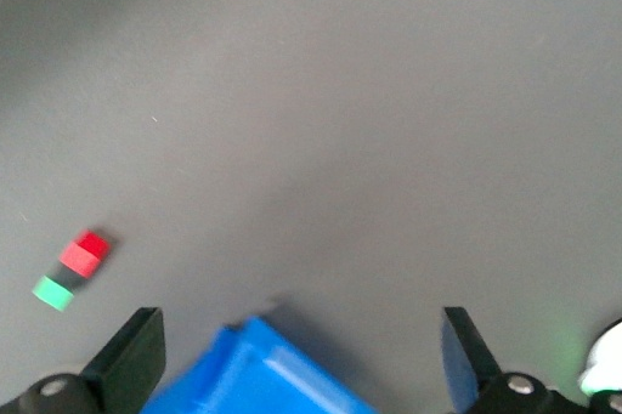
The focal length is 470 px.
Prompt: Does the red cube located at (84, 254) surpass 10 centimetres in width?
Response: Nope.

